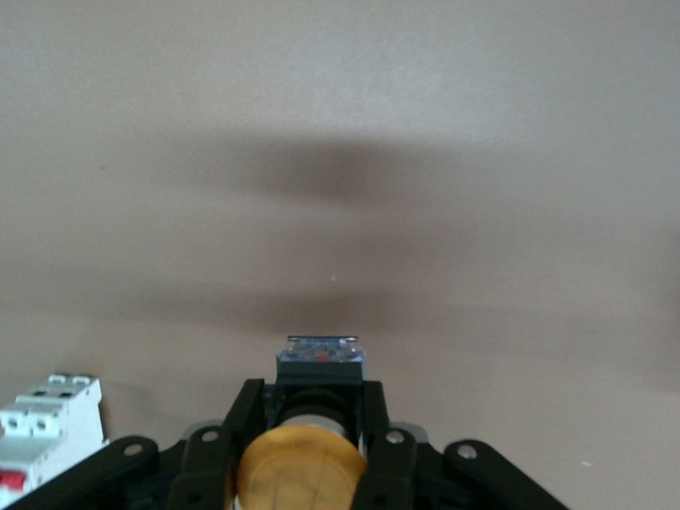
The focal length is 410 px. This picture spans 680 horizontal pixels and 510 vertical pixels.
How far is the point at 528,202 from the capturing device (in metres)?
0.24

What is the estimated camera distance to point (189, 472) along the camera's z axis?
0.10 meters

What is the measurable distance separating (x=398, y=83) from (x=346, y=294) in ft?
0.41

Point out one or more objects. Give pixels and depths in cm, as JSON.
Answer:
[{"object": "yellow button", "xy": [304, 470], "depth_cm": 11.1}]

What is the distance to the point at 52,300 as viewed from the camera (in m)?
0.26

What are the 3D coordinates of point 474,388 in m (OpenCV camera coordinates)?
(0.088, 0.088, 0.273)

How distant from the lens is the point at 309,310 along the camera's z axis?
26.0 centimetres

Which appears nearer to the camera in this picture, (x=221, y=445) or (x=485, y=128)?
(x=221, y=445)

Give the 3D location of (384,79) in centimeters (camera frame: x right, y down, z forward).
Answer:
(2.2, -9.6, 22.1)

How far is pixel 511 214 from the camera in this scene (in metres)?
0.24

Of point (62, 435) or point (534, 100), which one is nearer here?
point (534, 100)

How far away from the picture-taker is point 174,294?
10.24 inches

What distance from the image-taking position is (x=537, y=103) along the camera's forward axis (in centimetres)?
22.2

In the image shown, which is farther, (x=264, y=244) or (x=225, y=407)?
(x=225, y=407)

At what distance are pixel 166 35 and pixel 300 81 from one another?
2.95 inches

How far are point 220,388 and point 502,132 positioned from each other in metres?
0.24

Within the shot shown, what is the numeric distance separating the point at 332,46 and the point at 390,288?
14.1 centimetres

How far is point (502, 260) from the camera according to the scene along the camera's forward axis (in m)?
0.25
